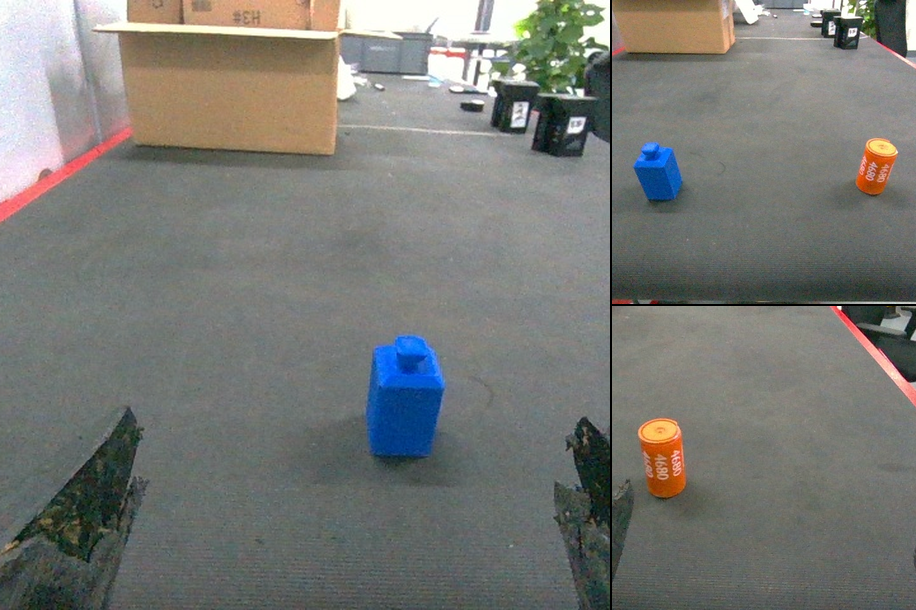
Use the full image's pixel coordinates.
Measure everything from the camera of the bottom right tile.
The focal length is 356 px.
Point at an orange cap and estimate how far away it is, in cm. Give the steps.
Pixel: (662, 459)
Edge pixels: (656, 419), (671, 496)
Span in pixels = sqrt((671 - 656)^2 + (496 - 419)^2) = 78 px
Physical span: about 8.9 cm
Depth = focal length * physical span / span in pixels = 356 * 8.9 / 78 = 40.6 cm
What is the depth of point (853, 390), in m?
0.666
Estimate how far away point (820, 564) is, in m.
0.338
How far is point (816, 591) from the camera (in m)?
0.320
